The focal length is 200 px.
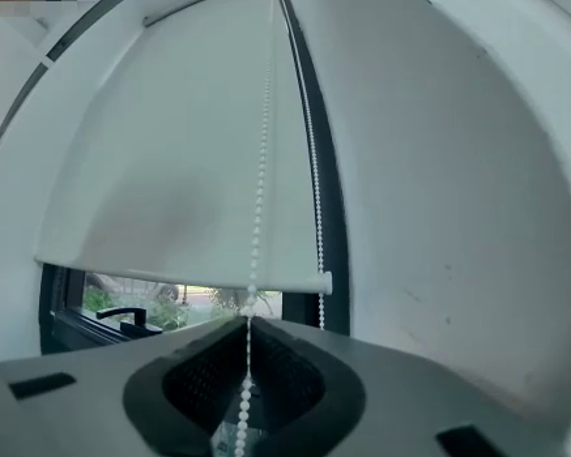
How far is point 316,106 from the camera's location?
29.9 centimetres

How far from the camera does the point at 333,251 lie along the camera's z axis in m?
0.239

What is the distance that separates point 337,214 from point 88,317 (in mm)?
604

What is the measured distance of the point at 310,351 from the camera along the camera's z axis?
7.0 cm

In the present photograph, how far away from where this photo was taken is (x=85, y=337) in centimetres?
27.4

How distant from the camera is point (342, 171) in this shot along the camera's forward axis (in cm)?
25.1

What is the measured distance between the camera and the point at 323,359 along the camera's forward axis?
2.56 inches

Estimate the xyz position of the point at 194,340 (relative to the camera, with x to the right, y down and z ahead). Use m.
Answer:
(-0.037, 0.048, 0.071)

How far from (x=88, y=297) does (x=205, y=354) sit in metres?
0.610

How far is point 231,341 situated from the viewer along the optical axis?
0.269 feet

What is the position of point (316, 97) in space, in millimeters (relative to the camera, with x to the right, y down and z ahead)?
(60, -223, 304)

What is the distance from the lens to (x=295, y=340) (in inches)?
3.11

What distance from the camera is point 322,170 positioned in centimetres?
26.9

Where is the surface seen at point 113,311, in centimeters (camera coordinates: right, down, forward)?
(-30.8, 15.8, 26.3)
